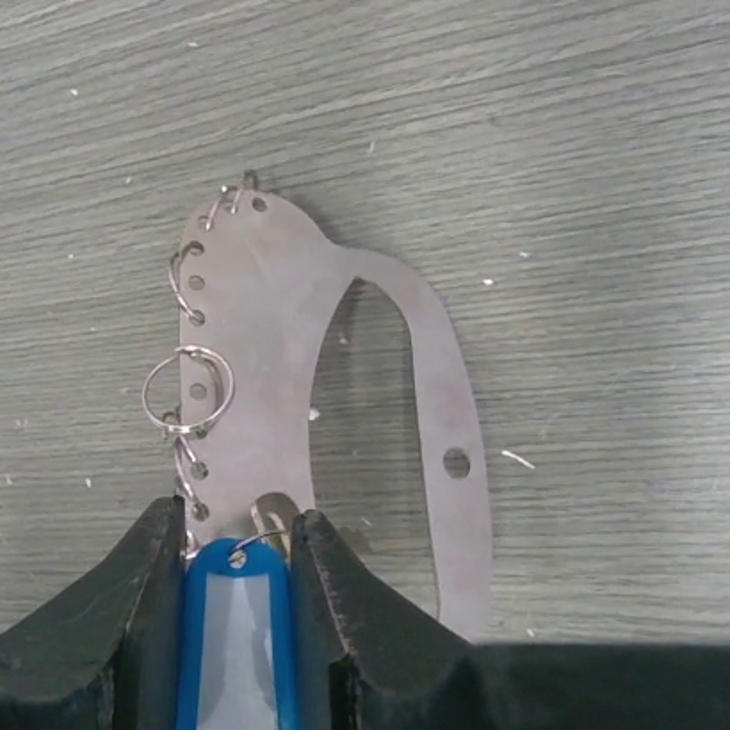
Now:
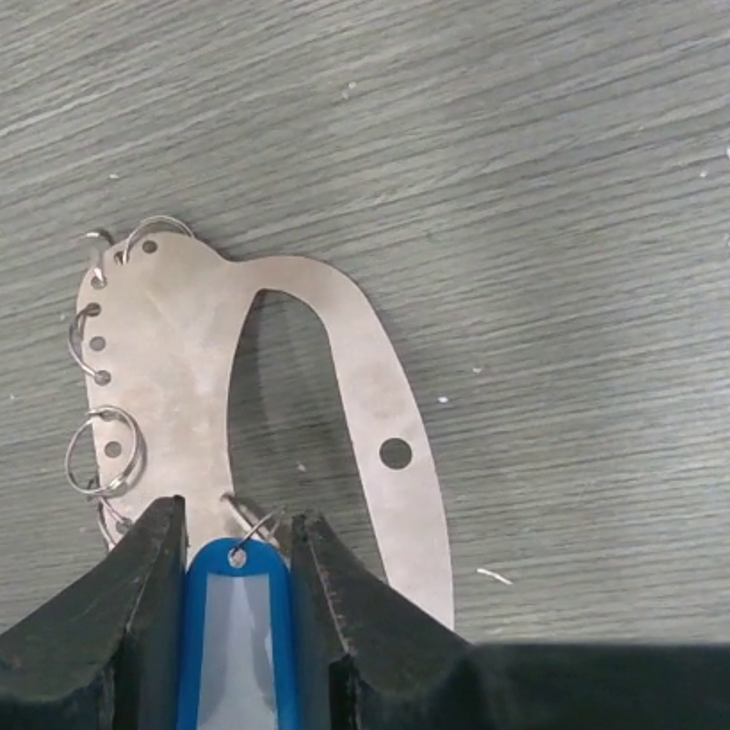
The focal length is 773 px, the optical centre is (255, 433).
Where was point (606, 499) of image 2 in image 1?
[636, 390]
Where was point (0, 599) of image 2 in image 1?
[38, 453]
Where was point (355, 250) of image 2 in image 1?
[420, 130]
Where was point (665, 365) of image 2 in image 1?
[709, 261]
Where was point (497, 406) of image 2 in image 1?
[540, 292]
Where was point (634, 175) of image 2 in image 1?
[702, 69]
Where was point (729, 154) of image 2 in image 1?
out of view
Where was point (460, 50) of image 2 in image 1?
out of view
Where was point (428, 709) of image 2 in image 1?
on the gripper
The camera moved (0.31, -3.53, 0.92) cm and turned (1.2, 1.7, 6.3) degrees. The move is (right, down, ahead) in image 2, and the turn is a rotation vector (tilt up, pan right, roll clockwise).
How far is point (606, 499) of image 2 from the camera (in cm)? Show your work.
Same point in image 1: (636, 390)
Lens distortion: small
Without the rotation = (636, 390) rotated by (-1.2, -1.7, -6.3) degrees = (601, 367)
Shift in y = 367 - 499 = -132 px
Pixels from centre = 367 - 433 = -66 px
Depth = (focal length * move down - pixels from centre * move ahead) / shift = (773 * (-3.53) - (-66) * 0.92) / (-132) = (-2728.69 - (-60.72)) / (-132) = -2667.97 / (-132) = 20.2 cm
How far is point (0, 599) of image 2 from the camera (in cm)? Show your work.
Same point in image 1: (38, 453)
Lens distortion: small
Without the rotation = (38, 453) rotated by (-1.2, -1.7, -6.3) degrees = (17, 495)
Shift in y = 495 - 599 = -104 px
Pixels from centre = 495 - 433 = 62 px
Depth = (focal length * move down - pixels from centre * move ahead) / shift = (773 * (-3.53) - 62 * 0.92) / (-104) = (-2728.69 - 57.04) / (-104) = -2785.73 / (-104) = 26.8 cm
